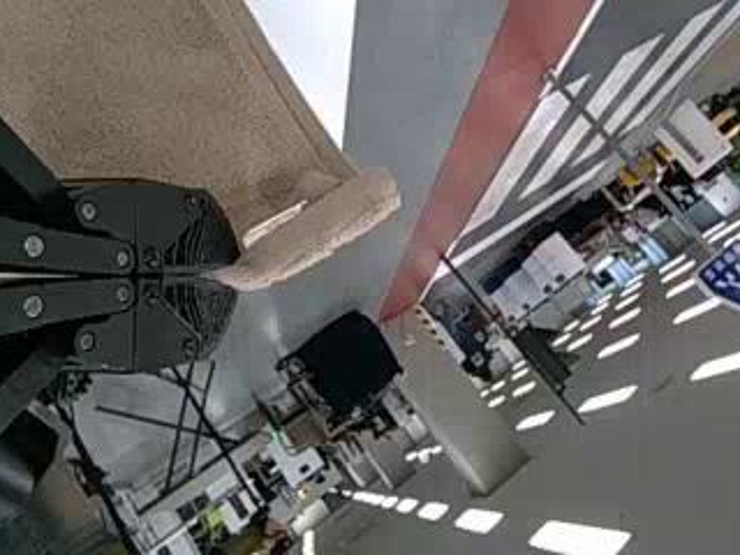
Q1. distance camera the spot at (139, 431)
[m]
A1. 4.17 m

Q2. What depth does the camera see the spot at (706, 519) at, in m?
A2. 3.06 m

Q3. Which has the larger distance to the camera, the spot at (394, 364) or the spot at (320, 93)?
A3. the spot at (394, 364)

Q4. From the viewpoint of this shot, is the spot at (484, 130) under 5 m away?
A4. yes

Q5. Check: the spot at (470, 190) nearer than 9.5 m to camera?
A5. yes

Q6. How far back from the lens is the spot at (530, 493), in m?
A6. 5.35 m

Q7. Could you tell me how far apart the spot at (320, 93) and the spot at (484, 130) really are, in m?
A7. 2.97 m

